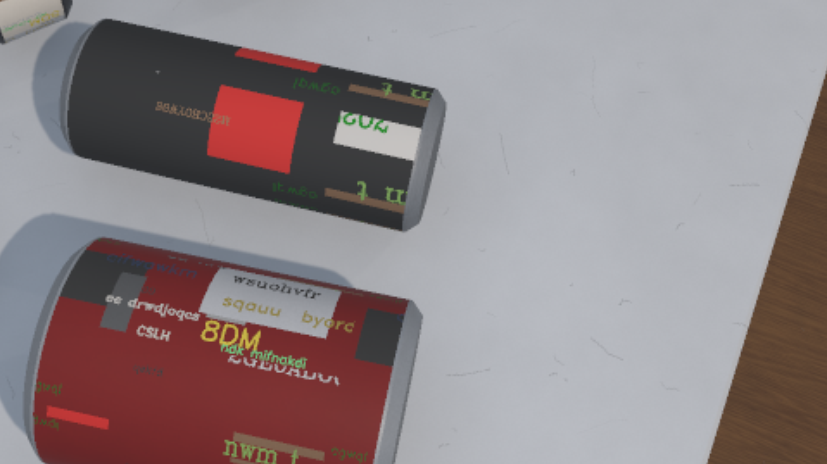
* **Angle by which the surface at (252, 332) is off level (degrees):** 7 degrees
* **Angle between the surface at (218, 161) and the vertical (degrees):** 23 degrees
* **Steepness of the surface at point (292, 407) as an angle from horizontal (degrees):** 23 degrees
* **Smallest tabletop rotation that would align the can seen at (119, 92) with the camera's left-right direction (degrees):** 13 degrees
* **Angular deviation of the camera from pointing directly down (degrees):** 27 degrees
